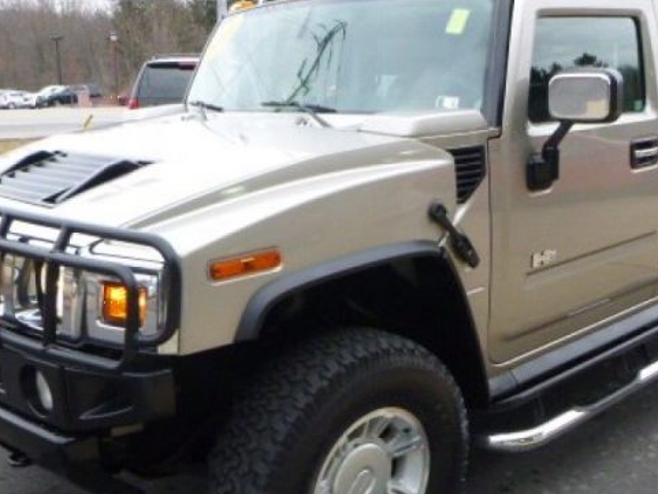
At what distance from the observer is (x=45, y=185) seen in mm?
2703

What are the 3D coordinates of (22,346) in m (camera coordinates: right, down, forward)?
(-0.82, 0.27, 2.31)

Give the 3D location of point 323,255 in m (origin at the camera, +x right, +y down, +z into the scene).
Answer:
(-0.01, 0.02, 2.41)

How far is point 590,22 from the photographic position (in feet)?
11.0

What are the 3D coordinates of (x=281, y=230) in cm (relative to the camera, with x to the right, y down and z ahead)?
(-13, -5, 229)

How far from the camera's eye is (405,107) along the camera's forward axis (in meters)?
3.06

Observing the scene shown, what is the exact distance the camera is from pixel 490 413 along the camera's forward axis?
124 inches

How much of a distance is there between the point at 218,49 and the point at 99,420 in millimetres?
2314

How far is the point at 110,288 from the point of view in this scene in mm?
2195

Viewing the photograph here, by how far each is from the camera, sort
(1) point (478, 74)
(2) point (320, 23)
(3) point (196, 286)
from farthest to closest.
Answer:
(2) point (320, 23), (1) point (478, 74), (3) point (196, 286)

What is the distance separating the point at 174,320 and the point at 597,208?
1.92 m

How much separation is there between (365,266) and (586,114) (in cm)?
94

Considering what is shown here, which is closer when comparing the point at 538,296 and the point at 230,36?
the point at 538,296

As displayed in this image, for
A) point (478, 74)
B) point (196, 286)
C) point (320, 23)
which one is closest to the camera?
point (196, 286)

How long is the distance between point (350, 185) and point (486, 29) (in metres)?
0.95

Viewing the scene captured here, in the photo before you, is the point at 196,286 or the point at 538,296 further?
the point at 538,296

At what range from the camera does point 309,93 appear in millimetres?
3356

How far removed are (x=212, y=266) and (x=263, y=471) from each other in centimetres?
58

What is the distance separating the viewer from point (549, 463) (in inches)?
142

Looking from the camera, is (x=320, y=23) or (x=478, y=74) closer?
(x=478, y=74)

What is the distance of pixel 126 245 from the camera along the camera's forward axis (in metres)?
2.23

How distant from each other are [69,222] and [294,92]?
4.60 ft

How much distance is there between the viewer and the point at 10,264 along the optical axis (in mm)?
2451
